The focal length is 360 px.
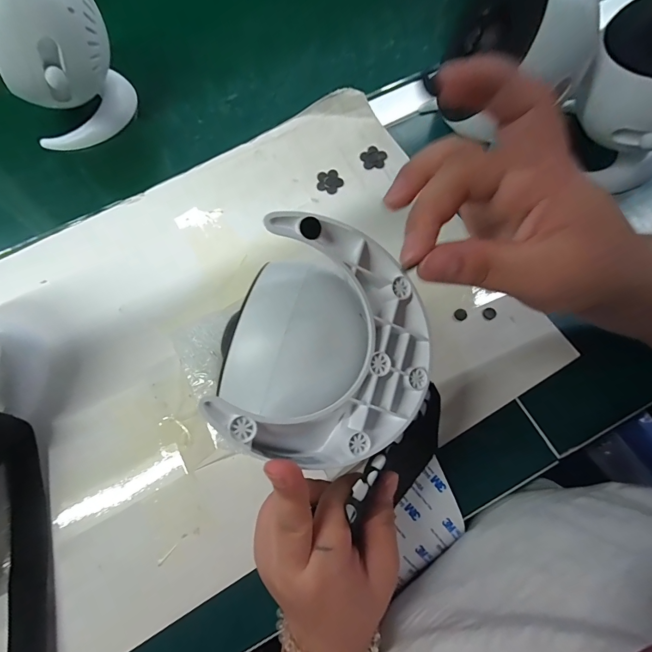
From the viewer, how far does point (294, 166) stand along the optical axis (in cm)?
37.8

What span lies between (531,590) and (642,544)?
0.201ft

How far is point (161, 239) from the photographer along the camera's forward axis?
345 millimetres

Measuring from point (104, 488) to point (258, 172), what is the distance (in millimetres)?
317

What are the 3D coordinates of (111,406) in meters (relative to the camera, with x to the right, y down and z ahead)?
(-0.175, 0.067, 0.282)

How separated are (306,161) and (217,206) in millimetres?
100

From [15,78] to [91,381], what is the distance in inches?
10.79

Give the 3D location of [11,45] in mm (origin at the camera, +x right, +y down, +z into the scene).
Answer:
(-259, -228, 306)

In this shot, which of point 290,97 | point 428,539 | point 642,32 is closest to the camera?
point 428,539

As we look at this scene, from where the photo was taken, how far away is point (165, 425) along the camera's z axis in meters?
0.279

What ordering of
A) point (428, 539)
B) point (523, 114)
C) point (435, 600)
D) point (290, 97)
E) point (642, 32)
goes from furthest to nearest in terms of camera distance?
point (290, 97) → point (642, 32) → point (428, 539) → point (435, 600) → point (523, 114)

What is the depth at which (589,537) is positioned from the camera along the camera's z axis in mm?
205

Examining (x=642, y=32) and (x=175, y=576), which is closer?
(x=175, y=576)

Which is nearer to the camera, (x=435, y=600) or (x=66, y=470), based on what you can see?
(x=435, y=600)

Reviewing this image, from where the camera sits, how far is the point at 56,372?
11.56 inches

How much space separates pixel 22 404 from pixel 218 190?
0.256 m

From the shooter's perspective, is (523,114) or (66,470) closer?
(523,114)

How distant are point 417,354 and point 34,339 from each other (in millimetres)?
322

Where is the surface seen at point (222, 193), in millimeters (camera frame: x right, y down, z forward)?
(-103, -129, 366)

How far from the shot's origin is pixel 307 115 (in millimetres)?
398

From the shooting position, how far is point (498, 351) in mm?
306

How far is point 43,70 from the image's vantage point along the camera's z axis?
32.5 cm

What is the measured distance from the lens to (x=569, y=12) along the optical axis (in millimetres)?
277
